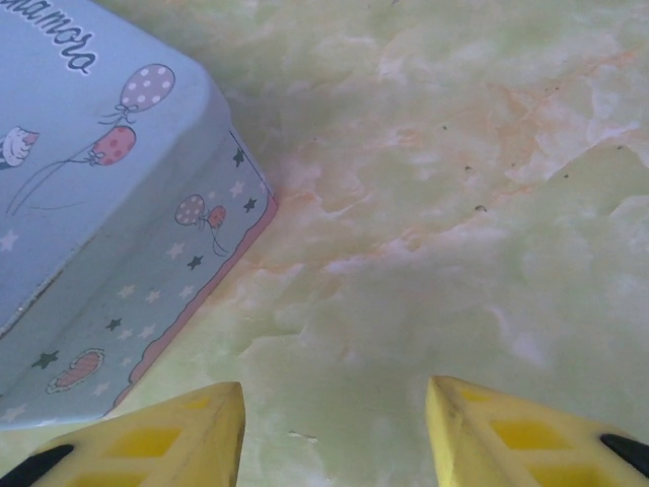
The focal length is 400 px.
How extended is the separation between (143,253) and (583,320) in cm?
15.2

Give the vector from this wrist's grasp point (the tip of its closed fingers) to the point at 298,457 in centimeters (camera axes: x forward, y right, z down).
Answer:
(5.0, -1.2, 4.1)

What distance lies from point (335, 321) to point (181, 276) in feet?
0.20

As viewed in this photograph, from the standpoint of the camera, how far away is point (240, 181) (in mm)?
141

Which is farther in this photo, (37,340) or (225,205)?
(225,205)

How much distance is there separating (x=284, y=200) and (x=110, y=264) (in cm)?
8.4

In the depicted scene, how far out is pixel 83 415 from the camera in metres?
0.14

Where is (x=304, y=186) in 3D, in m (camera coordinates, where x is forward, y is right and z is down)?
(0.179, -0.010, -0.026)

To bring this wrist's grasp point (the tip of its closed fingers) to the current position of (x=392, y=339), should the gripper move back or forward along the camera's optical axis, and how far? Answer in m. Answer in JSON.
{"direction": "forward", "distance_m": 0.058}

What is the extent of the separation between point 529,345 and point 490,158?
0.256ft

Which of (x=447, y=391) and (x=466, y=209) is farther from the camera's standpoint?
(x=466, y=209)

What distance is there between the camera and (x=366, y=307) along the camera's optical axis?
0.16 metres

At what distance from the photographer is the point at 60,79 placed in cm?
12.1

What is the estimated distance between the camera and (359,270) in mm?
162

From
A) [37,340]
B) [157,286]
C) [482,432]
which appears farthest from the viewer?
[157,286]

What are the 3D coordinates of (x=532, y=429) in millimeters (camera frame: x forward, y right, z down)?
(71, 37, 34)

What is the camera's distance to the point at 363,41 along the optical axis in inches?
7.93

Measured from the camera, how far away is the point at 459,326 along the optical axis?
14.8 cm

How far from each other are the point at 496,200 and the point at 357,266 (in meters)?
0.06

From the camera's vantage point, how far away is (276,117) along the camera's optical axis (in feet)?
0.64

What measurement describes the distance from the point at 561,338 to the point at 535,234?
40mm

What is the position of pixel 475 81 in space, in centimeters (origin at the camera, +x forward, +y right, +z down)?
(18.2, 6.9, -7.6)

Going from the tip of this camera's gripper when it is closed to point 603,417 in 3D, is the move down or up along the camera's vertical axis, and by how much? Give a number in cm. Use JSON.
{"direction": "down", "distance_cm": 2.2}

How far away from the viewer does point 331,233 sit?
169mm

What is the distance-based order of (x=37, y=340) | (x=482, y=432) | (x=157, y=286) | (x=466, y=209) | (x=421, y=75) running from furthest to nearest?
(x=421, y=75) → (x=466, y=209) → (x=157, y=286) → (x=37, y=340) → (x=482, y=432)

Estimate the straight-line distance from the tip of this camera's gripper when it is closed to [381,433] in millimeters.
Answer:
60

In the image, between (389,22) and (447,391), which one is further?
(389,22)
